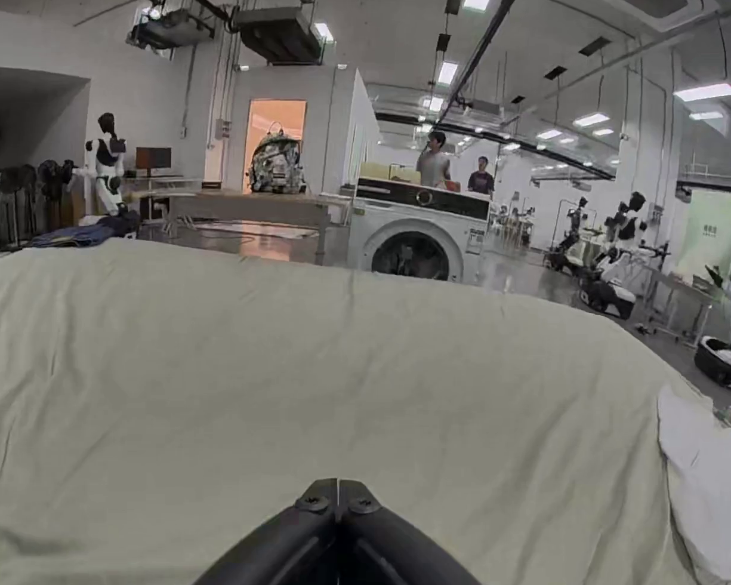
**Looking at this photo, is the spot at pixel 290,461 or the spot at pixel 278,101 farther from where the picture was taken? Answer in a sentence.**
The more distant is the spot at pixel 278,101.

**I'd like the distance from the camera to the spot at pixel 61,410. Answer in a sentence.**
It's 0.25 meters away.

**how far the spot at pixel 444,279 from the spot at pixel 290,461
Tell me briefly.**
~1.34 meters

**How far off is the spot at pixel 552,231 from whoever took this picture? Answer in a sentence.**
It's about 6.64 meters away.

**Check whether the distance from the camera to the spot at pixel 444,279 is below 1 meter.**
No

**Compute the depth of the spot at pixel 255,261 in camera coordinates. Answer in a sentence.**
The depth is 0.92 meters.

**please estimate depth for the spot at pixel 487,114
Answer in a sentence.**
The depth is 7.15 meters.

